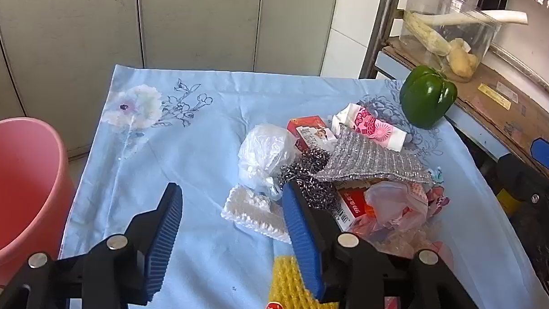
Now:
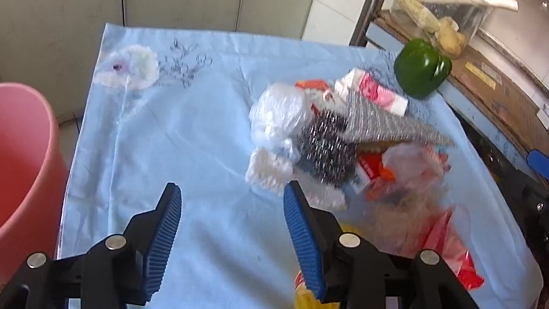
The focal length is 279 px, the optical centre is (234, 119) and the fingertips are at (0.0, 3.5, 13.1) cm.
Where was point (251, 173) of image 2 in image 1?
[224, 211]
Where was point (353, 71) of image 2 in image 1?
[349, 106]
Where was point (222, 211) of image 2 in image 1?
[205, 243]
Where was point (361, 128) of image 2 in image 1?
[337, 168]
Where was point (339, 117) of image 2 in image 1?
[324, 155]
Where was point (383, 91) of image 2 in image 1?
[381, 124]
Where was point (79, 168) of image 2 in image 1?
[82, 198]
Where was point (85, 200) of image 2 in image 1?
[84, 226]
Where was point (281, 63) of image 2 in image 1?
[281, 100]
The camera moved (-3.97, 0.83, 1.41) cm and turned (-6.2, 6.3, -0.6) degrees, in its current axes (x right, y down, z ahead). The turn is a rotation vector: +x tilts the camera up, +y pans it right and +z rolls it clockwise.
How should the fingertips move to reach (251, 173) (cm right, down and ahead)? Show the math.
Match in image 1: (224, 211)
Lens distortion: small
Corrected for the turn = (224, 211) rotated by (6.2, -6.3, 0.6) degrees = (193, 179)
Shift in x = 193 - 251 = -58 px
Pixels from centre = 193 - 234 = -41 px
Depth = (focal length × move right - pixels from centre × move ahead) / shift = (279 × (-3.97) - (-41) × 1.41) / (-58) = (-1107.63 - (-57.81)) / (-58) = -1049.82 / (-58) = 18.1 cm
Right of the camera = (x - centre x) × depth / focal length = (251 - 234) × 18.1 / 279 = 1.1 cm
Down from the camera = (y - centre y) × depth / focal length = (173 - 119) × 18.1 / 279 = 3.5 cm
Offset = (right, down, depth) - fingertips = (1.1, 3.5, 18.1) - (0.0, 3.5, 13.1) = (1.1, 0.0, 5.0) cm
Between the fingers? no
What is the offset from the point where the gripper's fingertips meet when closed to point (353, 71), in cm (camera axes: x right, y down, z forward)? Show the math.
Match in image 1: (349, 106)
Lens distortion: too large to triangulate
Depth ≈ 30.6 cm
Right of the camera ≈ 14.1 cm
Down from the camera ≈ -5.7 cm
Offset = (right, down, depth) - fingertips = (14.1, -5.7, 30.6) - (0.0, 3.5, 13.1) = (14.1, -9.2, 17.5) cm
Between the fingers? no
